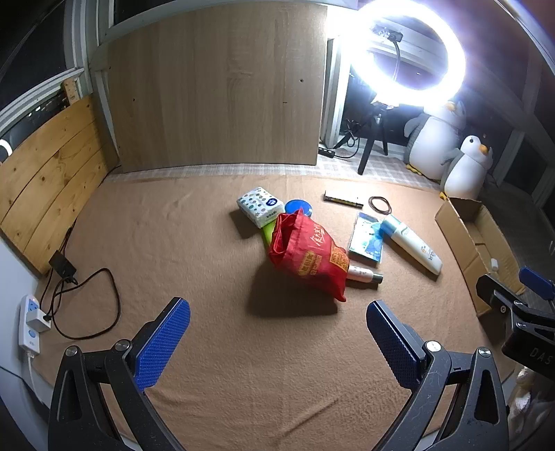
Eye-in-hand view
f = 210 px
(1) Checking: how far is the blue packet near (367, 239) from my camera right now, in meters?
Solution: 0.352
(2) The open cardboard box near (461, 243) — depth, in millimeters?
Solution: 312
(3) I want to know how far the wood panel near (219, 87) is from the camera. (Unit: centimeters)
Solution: 38.0
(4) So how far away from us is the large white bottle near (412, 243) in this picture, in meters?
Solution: 0.324
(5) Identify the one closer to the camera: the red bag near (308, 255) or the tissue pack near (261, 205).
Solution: red bag
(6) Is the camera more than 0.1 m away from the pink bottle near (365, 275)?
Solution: Yes
